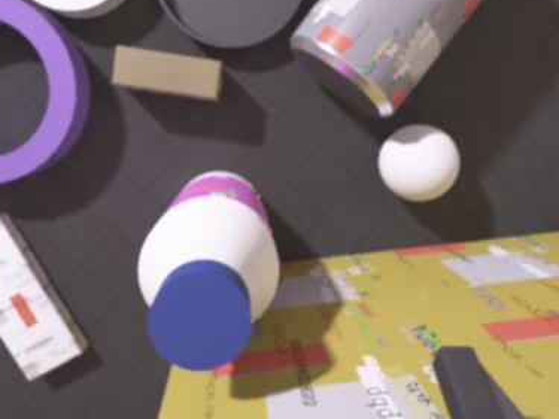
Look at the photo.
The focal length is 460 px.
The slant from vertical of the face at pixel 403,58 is 63 degrees.
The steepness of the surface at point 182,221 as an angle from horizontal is 65 degrees.
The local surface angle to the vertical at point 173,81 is 90 degrees.
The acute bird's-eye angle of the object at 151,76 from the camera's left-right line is 9 degrees.
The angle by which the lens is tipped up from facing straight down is 12 degrees.
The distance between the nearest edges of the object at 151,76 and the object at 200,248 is 0.04m.
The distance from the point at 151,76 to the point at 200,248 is 0.12m.
